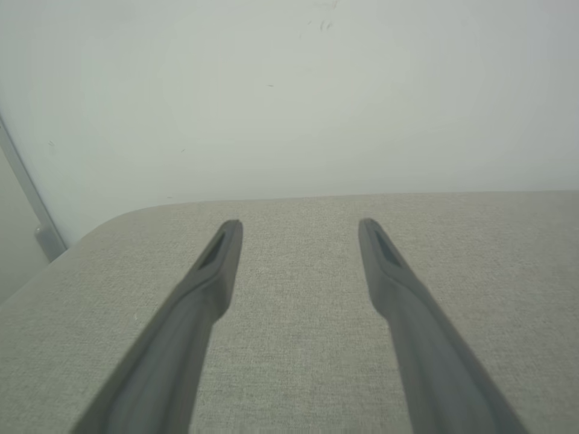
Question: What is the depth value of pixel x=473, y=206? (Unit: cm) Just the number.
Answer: 39.4

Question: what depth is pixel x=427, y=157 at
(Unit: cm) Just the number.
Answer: 58.4

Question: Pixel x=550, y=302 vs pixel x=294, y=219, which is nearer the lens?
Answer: pixel x=550, y=302

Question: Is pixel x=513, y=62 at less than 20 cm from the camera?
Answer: nope

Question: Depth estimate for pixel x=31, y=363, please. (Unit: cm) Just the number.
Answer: 25.9

